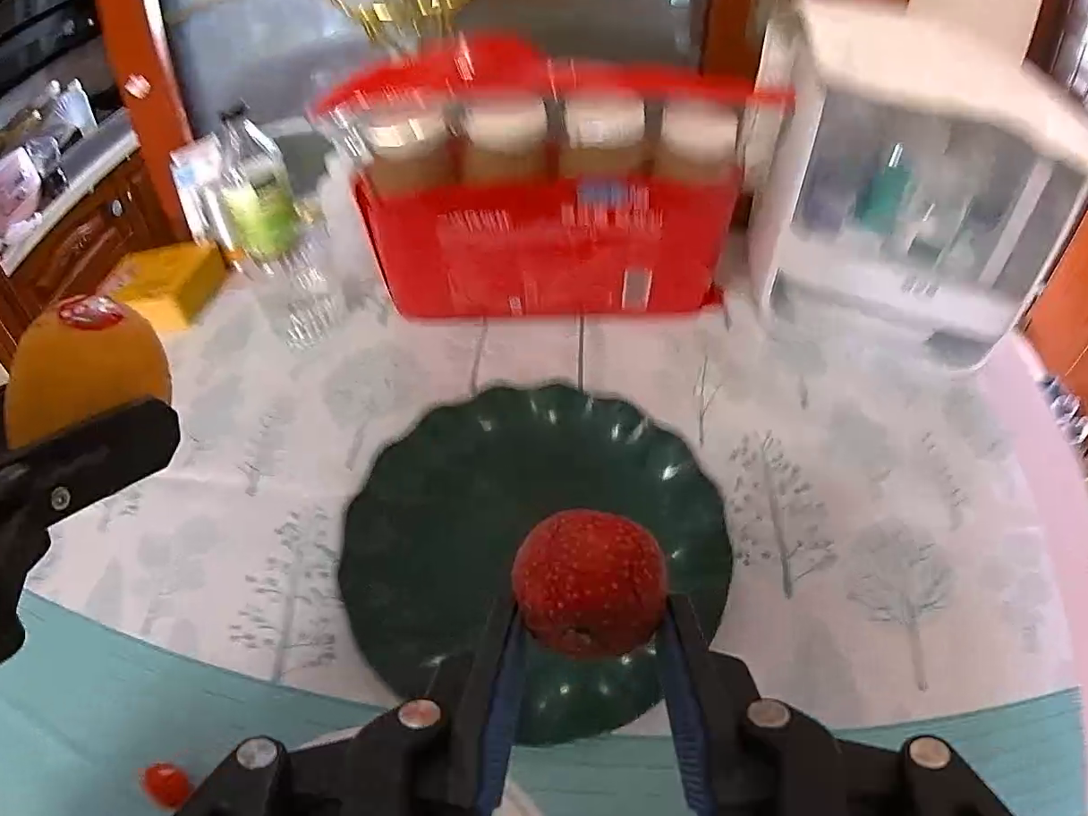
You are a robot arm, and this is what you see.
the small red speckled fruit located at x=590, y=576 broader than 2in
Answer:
No
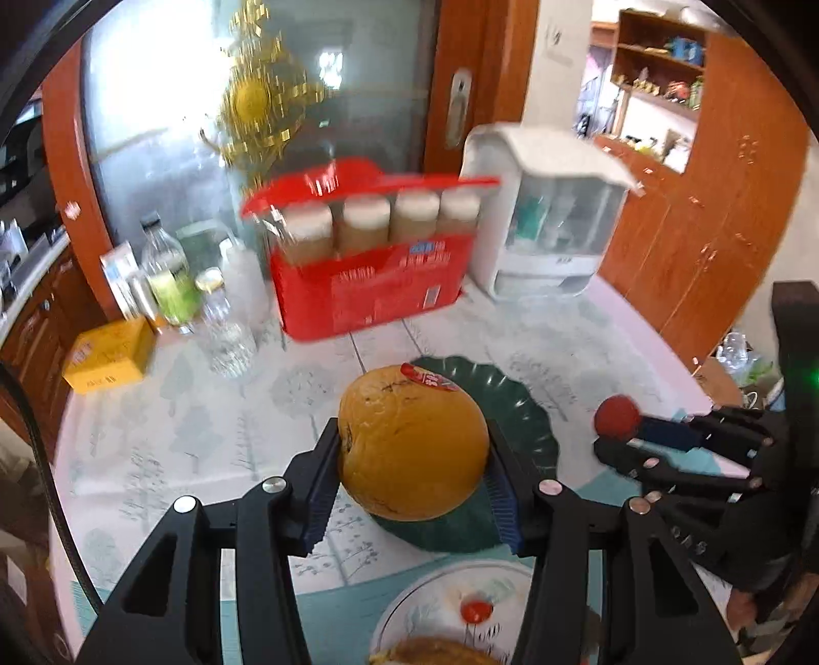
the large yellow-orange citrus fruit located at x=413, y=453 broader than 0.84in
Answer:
Yes
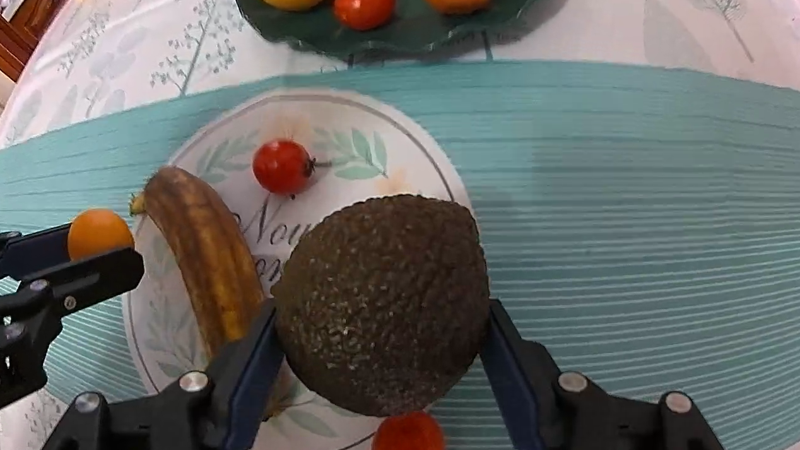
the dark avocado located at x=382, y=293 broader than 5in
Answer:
No
